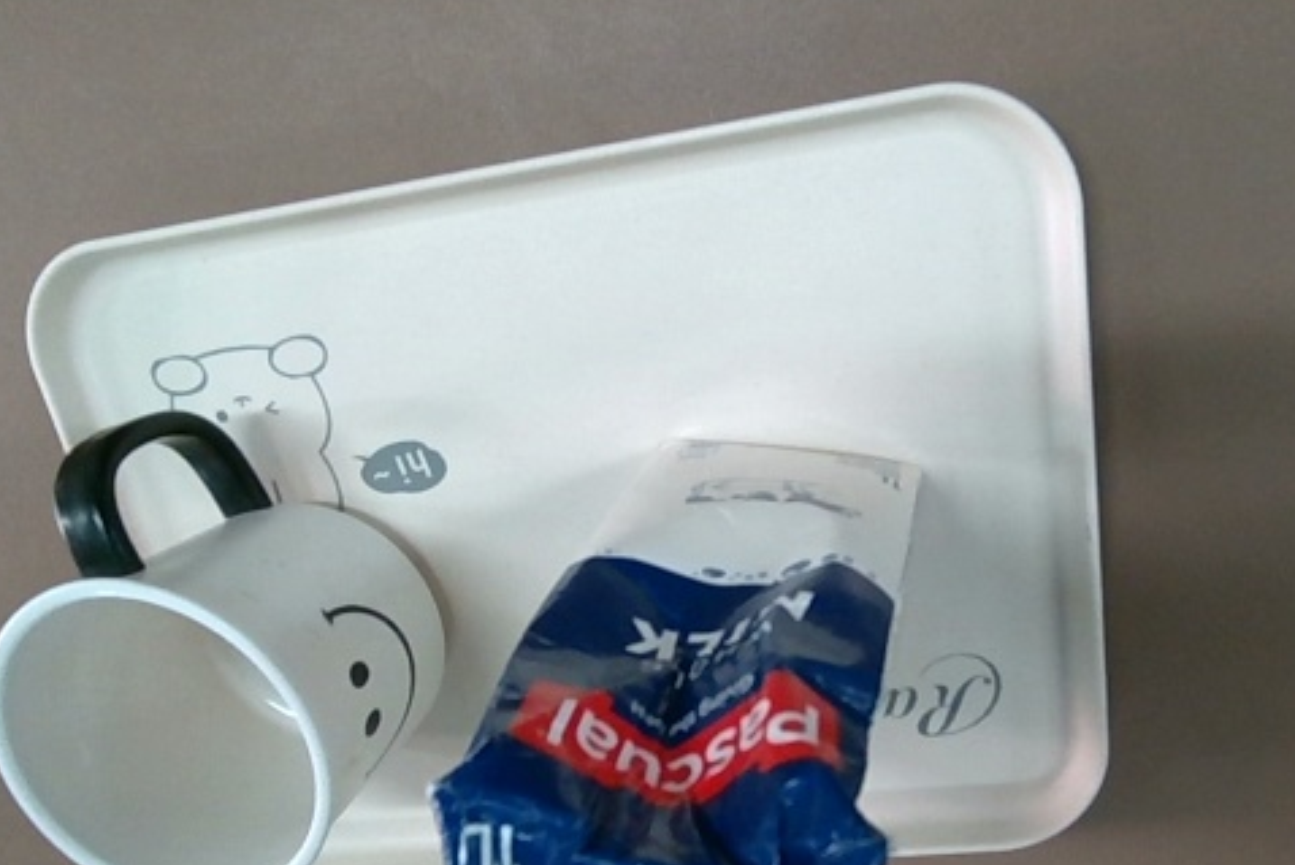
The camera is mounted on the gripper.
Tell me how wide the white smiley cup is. 8.7 cm
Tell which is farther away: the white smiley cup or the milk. The white smiley cup
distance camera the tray 28.8 cm
